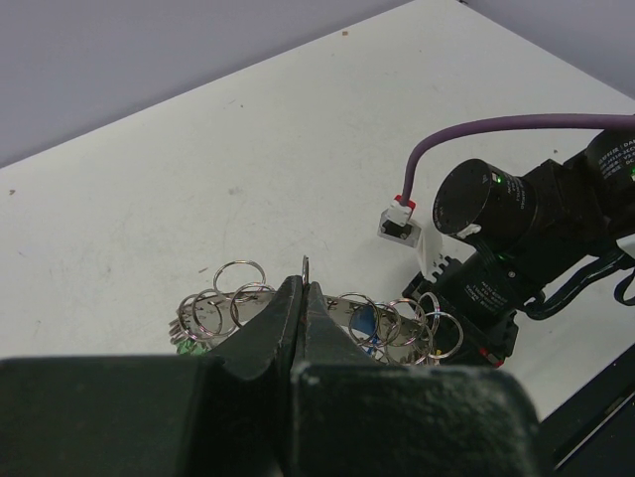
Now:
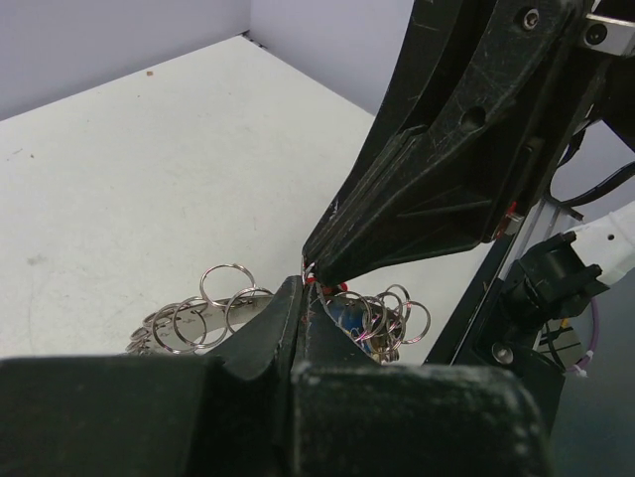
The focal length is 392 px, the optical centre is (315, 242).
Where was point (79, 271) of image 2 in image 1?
[265, 205]
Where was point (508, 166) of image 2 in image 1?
moved
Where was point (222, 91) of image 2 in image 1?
[413, 49]
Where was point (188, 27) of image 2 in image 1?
out of view
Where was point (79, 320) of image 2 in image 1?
[260, 245]
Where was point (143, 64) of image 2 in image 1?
[340, 24]
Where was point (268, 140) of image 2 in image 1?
[455, 99]
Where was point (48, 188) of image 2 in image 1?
[250, 133]
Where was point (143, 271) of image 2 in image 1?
[316, 212]
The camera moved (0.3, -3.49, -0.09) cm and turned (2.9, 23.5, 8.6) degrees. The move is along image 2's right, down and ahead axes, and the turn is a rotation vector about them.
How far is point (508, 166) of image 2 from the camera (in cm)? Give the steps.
In image 1: it moved, so can't triangulate
Depth ≈ 15.1 cm
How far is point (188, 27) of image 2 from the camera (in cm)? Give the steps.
In image 1: out of view, so can't triangulate
Depth ≈ 76.9 cm
